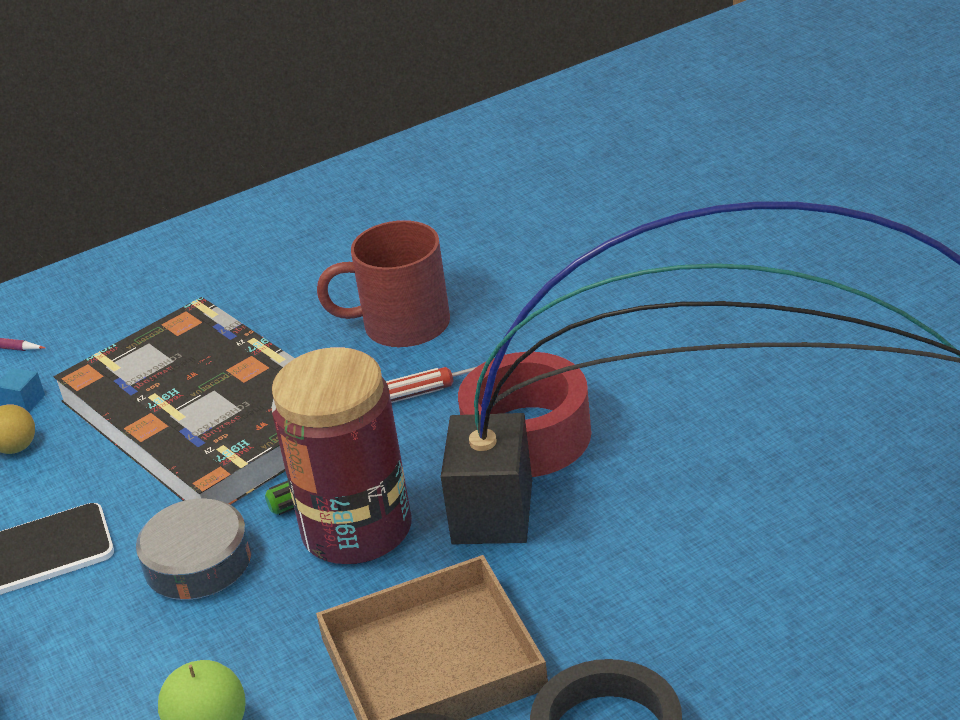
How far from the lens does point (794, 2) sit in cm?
197.9

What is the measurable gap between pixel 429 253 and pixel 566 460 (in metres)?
0.24

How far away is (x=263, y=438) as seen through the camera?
4.494 ft

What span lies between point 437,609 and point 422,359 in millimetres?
318

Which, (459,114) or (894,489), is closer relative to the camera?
(894,489)

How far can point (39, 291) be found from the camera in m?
1.64

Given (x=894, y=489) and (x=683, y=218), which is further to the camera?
(x=894, y=489)

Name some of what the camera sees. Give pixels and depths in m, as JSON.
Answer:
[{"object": "mug", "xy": [395, 292], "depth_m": 1.465}, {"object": "tray", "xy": [433, 647], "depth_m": 1.195}]

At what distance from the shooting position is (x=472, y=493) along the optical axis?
1248mm

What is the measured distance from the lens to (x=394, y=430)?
48.92 inches

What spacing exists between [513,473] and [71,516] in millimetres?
379

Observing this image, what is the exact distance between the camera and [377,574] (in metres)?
1.27

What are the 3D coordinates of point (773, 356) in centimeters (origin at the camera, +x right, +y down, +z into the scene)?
(25.4, -0.3, 143.1)

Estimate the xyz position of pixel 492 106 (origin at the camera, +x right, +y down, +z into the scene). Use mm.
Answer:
(14, -284, 1851)

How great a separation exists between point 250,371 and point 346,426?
0.896ft

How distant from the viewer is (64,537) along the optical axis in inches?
52.28

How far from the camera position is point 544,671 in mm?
1145
